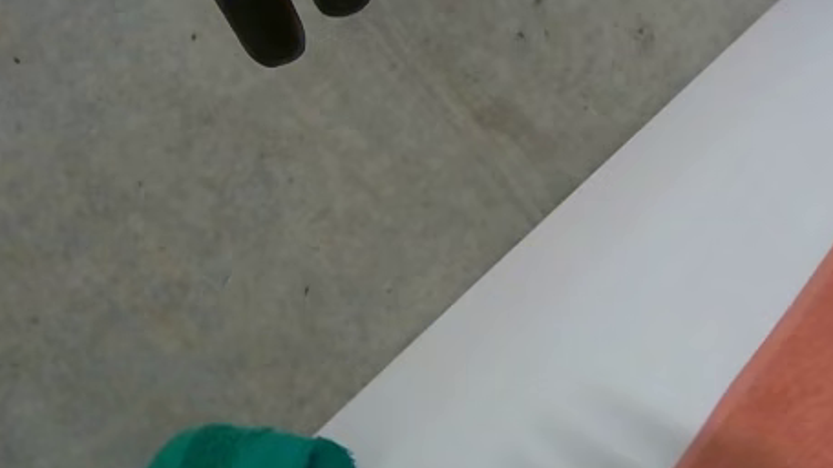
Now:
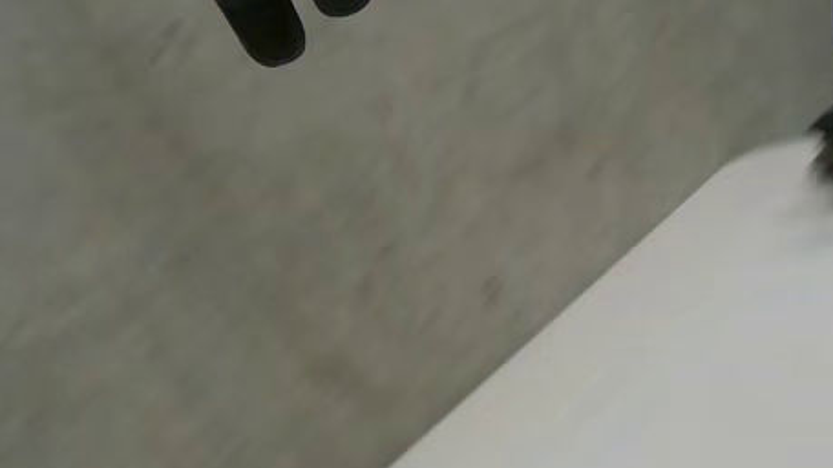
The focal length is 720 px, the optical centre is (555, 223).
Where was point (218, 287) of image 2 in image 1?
[389, 40]
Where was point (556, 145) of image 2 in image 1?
out of view
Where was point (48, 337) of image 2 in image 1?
[258, 87]
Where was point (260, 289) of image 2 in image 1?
[426, 41]
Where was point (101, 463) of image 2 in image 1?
[317, 194]
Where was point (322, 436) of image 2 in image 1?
[497, 175]
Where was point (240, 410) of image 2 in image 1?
[423, 151]
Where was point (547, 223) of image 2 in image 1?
out of view
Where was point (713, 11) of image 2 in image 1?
out of view
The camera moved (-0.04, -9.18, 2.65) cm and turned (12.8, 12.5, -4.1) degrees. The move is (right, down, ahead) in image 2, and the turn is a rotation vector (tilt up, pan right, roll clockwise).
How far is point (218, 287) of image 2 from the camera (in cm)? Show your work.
In image 1: (389, 40)
Lens distortion: small
Corrected for the turn = (389, 40) rotated by (-12.8, -12.5, 4.1) degrees = (229, 180)
Parallax in y = 180 - 287 = -107 px
Pixels from centre = 180 - 223 = -43 px
Depth = (focal length * move down - pixels from centre * move ahead) / parallax = (720 * (-9.18) - (-43) * 2.65) / (-107) = (-6609.6 - (-113.95)) / (-107) = -6495.65 / (-107) = 60.7 cm
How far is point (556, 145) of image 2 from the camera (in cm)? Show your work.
In image 1: out of view, so can't triangulate
Estimated depth ~ 83.0 cm
